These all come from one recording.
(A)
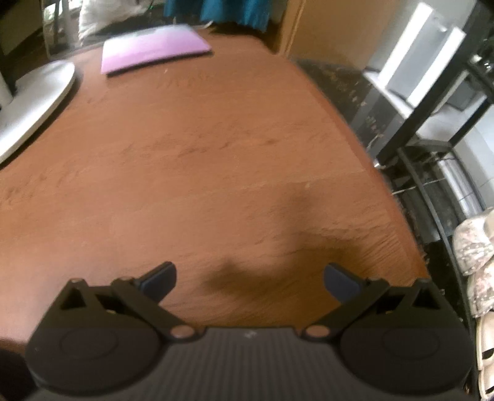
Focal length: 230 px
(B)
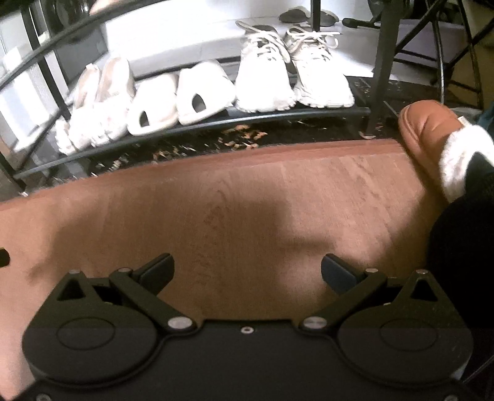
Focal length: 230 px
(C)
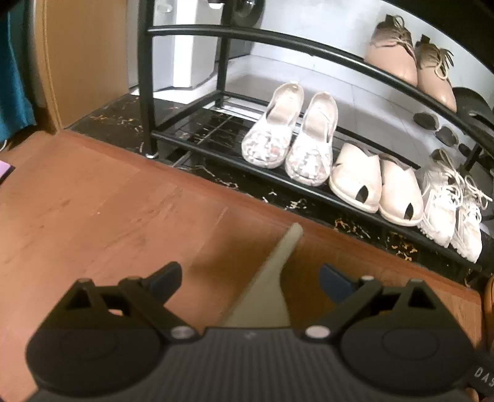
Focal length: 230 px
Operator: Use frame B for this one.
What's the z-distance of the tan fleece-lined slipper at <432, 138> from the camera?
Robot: 25.3 centimeters
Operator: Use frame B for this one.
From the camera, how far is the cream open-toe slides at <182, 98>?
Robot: 30.3 centimeters
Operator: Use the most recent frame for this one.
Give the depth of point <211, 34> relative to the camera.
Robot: 23.8 centimeters
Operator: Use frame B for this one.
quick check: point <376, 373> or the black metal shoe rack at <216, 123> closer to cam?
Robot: point <376, 373>
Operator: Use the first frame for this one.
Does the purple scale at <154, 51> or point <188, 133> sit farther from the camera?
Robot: the purple scale at <154, 51>
